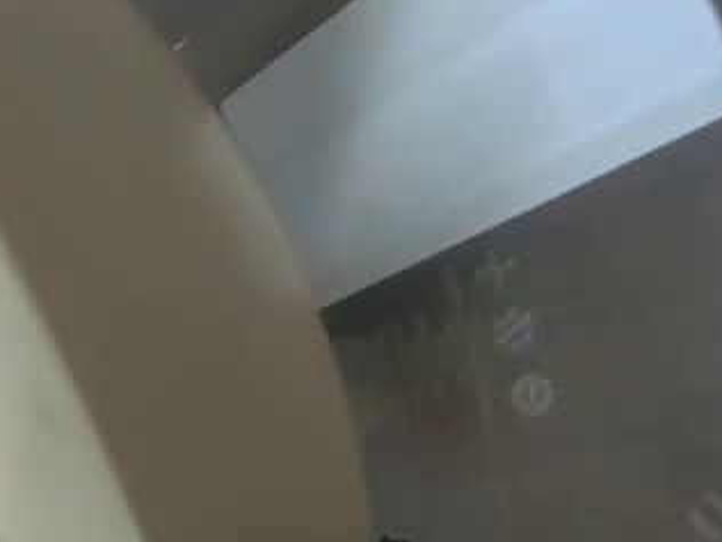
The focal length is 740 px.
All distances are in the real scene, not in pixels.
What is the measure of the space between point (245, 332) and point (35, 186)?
0.084ft

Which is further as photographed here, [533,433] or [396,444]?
[396,444]

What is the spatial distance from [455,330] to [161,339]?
12.7 cm

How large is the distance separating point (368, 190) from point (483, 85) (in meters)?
0.04

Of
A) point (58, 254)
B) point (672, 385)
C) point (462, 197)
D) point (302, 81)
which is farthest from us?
point (302, 81)

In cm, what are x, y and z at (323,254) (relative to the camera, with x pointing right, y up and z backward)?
(-1.1, 0.4, -20.8)

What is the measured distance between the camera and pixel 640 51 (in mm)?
160

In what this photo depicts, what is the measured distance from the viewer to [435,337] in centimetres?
18.9

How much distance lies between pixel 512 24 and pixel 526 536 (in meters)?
0.12

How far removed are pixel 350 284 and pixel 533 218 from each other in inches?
2.11

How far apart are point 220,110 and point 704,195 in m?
0.14

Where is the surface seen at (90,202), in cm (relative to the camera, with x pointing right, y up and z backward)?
(-2.5, 0.6, -6.6)

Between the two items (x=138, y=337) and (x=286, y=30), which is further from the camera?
(x=286, y=30)

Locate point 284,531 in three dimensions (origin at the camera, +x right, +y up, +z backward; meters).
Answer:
(-0.008, -0.026, -0.071)

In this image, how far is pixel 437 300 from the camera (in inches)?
7.42

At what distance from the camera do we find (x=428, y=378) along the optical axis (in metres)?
0.19

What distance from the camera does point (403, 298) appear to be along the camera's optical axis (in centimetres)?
19.4

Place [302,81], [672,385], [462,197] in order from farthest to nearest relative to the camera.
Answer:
[302,81] → [462,197] → [672,385]

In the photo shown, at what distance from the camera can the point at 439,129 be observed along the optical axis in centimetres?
18.7

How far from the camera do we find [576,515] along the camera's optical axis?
0.552 feet

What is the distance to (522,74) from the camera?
17.4cm

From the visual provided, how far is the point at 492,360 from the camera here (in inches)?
7.10
